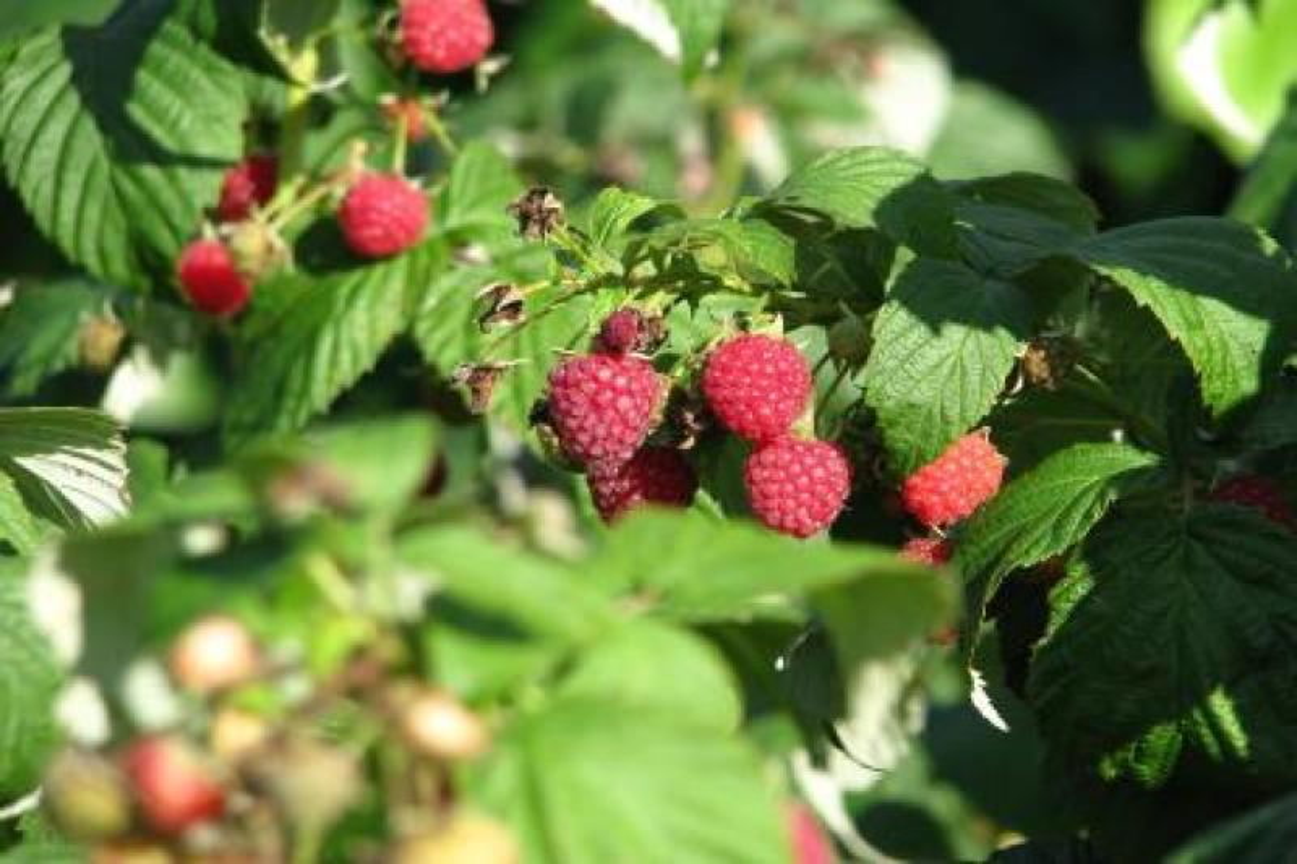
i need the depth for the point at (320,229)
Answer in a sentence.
The depth of the point at (320,229) is 93.0 centimeters.
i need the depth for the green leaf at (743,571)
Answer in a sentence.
The depth of the green leaf at (743,571) is 58.3 centimeters.
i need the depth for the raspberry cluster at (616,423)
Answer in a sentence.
The depth of the raspberry cluster at (616,423) is 74.1 centimeters.
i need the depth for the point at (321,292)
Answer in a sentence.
The depth of the point at (321,292) is 91.1 centimeters.
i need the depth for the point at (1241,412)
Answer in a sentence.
The depth of the point at (1241,412) is 75.7 centimeters.
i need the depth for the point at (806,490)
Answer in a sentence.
The depth of the point at (806,490) is 75.0 centimeters.
